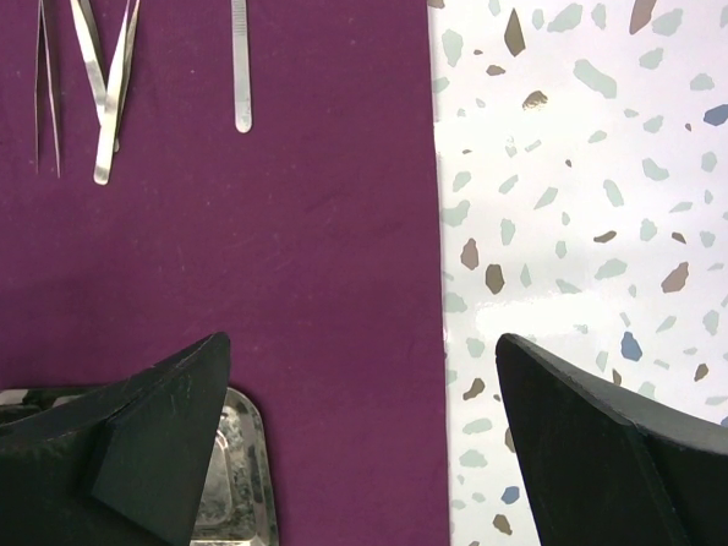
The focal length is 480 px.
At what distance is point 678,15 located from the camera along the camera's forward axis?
0.286m

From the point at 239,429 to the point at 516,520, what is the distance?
0.221m

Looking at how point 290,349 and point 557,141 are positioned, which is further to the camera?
point 290,349

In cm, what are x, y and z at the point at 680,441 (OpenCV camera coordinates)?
(4.4, 2.4, 6.6)

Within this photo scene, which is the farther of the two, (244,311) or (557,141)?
(244,311)

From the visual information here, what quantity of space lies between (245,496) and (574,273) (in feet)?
0.981

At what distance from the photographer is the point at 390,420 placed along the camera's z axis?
0.350 m

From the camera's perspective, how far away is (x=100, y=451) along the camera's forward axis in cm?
7.6

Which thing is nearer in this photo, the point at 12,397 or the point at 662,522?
the point at 662,522

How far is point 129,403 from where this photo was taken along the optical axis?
0.292 feet

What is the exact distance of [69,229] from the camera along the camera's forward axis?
35.7cm

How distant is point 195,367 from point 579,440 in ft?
0.289

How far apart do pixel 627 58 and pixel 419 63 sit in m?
0.126

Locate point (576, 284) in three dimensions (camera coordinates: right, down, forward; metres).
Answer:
(0.142, 0.008, 0.319)

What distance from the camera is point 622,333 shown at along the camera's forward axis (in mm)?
321

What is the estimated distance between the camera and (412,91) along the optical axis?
31.0 centimetres

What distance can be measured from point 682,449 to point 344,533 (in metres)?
0.364

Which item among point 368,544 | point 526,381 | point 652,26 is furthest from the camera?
point 368,544

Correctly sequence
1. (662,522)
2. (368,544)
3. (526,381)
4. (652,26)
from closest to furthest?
(662,522) < (526,381) < (652,26) < (368,544)

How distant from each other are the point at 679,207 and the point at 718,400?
136mm

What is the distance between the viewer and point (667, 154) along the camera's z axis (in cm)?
29.9

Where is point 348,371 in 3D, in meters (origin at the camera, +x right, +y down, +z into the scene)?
(-0.011, 0.072, 0.348)

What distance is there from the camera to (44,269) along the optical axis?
365mm
